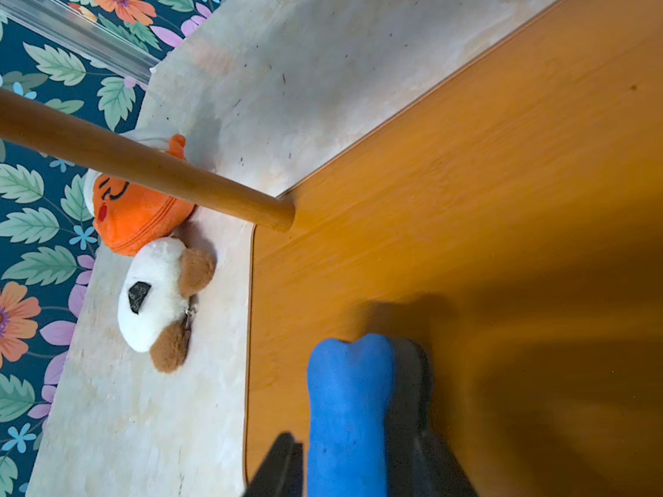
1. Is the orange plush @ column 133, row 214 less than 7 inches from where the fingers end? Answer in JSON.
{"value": false}
